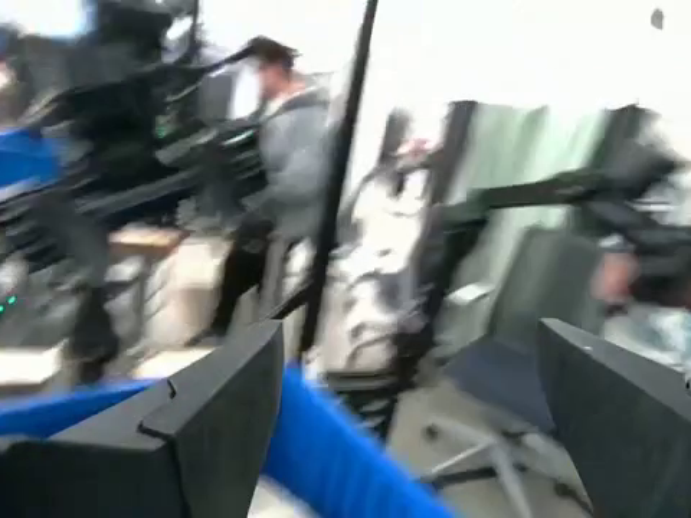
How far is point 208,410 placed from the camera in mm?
67

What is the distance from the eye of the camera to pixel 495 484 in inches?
78.47

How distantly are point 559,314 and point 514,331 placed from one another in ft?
0.717

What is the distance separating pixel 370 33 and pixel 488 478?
1.929m

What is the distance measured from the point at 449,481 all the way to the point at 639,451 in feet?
6.975

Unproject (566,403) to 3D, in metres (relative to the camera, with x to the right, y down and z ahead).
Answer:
(0.044, 0.029, 0.090)

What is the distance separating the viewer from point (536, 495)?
1965 millimetres

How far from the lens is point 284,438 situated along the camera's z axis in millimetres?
598

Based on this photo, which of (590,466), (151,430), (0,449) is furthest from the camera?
(590,466)

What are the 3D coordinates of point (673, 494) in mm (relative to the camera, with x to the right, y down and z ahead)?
(47, 34, 63)

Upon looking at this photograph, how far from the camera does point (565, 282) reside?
6.861 ft

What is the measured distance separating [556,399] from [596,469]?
1.6cm

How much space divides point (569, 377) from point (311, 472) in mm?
522

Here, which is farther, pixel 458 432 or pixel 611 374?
pixel 458 432

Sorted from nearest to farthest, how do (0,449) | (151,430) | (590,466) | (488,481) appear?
(0,449)
(151,430)
(590,466)
(488,481)

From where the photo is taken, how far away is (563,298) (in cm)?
209.6

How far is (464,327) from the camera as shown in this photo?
2240 mm

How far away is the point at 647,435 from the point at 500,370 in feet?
6.574

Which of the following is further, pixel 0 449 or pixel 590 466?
pixel 590 466

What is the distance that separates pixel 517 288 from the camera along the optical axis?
84.41 inches

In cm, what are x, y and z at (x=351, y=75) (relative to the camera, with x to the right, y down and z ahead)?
(1.1, -29.1, 74.2)

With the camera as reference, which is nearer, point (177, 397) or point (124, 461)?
point (124, 461)

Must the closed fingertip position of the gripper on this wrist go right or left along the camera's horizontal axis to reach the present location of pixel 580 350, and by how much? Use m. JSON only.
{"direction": "right", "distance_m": 0.027}

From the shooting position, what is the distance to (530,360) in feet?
6.721

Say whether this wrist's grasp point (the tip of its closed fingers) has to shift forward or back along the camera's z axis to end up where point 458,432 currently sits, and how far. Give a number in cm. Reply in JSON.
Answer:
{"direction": "forward", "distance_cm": 204.2}

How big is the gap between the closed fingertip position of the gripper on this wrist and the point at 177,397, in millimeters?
57

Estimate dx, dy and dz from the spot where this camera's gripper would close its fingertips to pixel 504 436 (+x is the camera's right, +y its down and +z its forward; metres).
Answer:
(0.763, 0.851, 2.117)
